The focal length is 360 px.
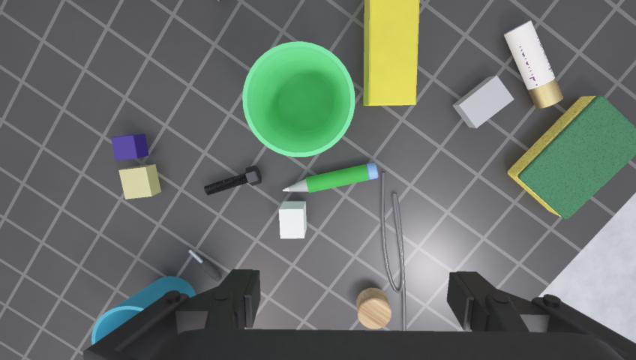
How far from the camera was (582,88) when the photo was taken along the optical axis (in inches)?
12.44

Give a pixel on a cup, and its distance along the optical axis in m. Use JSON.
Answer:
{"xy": [298, 99], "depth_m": 0.325}

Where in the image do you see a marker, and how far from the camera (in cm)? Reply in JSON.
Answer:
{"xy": [336, 178], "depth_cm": 32.7}

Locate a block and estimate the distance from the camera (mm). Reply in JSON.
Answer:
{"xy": [292, 220], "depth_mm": 322}

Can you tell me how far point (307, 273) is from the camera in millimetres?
361

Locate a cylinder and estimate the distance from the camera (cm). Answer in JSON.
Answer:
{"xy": [373, 308], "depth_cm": 34.0}

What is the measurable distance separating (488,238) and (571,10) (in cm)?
20.9

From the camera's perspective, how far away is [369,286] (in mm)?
361

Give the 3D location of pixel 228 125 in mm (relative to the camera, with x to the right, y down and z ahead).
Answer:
(-83, -51, 336)

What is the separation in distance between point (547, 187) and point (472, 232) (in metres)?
0.075

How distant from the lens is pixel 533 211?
1.111 ft

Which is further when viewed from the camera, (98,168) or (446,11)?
(98,168)

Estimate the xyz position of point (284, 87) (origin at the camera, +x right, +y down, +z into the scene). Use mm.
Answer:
(-30, -83, 323)

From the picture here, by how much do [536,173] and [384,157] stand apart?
0.420 feet

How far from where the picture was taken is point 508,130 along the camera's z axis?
1.069 feet

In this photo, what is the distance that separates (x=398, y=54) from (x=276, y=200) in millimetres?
171

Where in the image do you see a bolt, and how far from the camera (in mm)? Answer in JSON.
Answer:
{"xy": [235, 181], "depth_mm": 335}

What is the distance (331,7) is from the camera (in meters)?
0.313

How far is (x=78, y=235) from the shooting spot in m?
0.365

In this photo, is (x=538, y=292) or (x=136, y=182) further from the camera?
(x=538, y=292)

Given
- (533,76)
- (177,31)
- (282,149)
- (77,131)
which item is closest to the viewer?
(282,149)

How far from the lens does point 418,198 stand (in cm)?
34.1
